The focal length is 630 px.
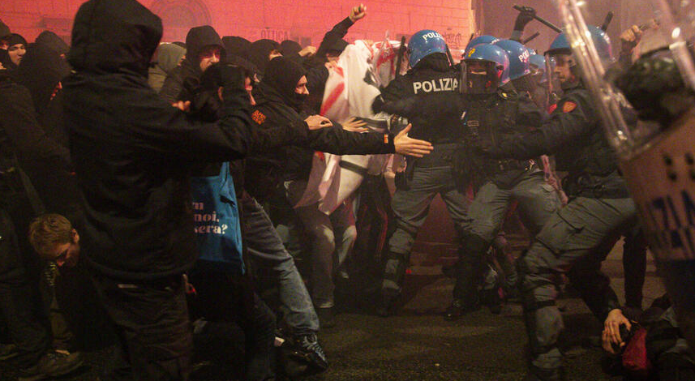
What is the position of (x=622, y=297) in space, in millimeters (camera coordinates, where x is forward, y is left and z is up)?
(5480, -2483, -973)

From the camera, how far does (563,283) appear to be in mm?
5524

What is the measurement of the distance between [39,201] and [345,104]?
258cm

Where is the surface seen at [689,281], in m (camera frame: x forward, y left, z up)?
(1.20, -0.68, -0.18)

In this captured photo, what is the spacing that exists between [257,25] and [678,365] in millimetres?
21240

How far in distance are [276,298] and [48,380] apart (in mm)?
1521

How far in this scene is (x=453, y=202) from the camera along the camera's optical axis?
5.60 meters

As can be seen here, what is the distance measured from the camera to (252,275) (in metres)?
3.61

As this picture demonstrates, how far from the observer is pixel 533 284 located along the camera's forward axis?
12.0 ft

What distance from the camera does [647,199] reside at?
128cm

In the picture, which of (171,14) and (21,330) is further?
(171,14)

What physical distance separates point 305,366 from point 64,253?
1.77 metres

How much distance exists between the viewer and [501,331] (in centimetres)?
488

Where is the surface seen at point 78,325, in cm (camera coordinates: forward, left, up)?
(466, 189, -95)

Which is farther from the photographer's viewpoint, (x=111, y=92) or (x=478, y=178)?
(x=478, y=178)

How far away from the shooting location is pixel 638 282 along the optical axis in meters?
4.85

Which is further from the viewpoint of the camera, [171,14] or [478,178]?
[171,14]

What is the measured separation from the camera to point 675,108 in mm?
1085

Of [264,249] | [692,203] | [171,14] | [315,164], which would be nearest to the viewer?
[692,203]

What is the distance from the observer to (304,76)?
4.43 m

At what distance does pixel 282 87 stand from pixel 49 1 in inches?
716

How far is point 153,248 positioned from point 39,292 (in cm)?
305

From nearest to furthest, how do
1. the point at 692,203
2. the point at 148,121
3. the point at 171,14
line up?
the point at 692,203, the point at 148,121, the point at 171,14
